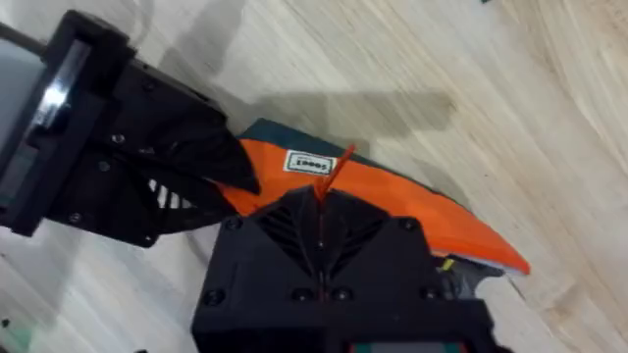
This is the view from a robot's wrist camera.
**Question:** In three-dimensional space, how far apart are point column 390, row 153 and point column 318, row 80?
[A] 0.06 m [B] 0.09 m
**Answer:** [B] 0.09 m

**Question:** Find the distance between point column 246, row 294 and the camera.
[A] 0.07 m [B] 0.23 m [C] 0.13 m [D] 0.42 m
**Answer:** [C] 0.13 m

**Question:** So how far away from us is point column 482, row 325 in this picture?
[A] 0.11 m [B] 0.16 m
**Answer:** [A] 0.11 m

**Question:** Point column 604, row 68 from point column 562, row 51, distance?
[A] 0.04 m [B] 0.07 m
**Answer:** [A] 0.04 m

